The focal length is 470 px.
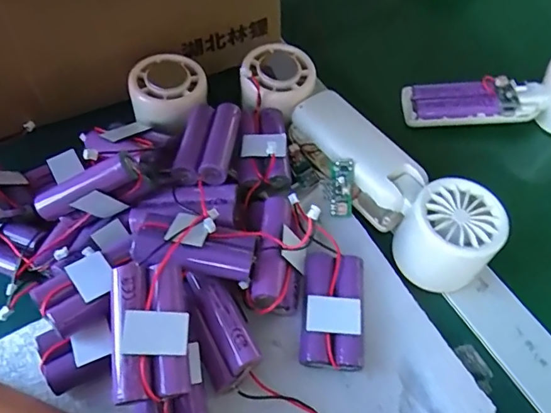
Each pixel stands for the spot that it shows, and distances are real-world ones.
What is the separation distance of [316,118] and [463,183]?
0.372 ft

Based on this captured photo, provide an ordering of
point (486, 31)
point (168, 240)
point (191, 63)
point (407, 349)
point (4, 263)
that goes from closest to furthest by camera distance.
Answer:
point (168, 240) < point (407, 349) < point (4, 263) < point (191, 63) < point (486, 31)

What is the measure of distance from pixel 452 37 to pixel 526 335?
4.440ft

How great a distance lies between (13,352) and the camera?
0.274m

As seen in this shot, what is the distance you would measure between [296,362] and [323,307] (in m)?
0.036

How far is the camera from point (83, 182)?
0.278 metres

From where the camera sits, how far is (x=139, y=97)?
1.113 ft

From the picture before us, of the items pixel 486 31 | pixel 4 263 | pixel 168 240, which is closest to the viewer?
pixel 168 240

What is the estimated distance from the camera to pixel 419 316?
286 millimetres

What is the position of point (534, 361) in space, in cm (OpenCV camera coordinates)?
(15.7, 9.4, 28.4)

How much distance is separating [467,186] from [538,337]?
0.343ft

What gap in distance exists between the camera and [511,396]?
10.75 inches

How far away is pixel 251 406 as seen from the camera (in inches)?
9.90

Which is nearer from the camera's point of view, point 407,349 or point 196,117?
point 407,349

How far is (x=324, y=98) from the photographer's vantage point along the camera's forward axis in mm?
350

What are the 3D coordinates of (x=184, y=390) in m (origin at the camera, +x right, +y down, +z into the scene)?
(-0.043, 0.088, 0.222)

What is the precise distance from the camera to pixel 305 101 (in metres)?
0.348

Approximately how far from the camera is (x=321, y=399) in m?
0.258

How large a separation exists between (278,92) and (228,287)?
0.150 metres

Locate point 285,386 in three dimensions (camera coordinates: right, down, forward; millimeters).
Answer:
(6, 101, 261)

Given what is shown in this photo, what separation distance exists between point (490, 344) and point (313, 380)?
116 mm

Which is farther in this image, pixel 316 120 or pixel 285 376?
pixel 316 120

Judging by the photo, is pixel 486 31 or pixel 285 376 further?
pixel 486 31
